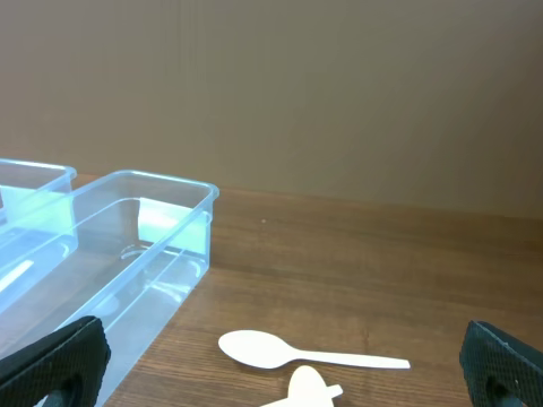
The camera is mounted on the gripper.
Question: I need to know: is the surface at (494, 104) nearer the camera than the surface at (147, 372) is? Reply YES or NO.
Answer: NO

Question: Looking at this photo, what's the depth of the surface at (61, 195), in m? A rough figure will do. Leave out the unit.
Answer: 0.39

Question: Pick the nearer of the surface at (55, 156) and the surface at (509, 88).
Answer: surface at (509, 88)

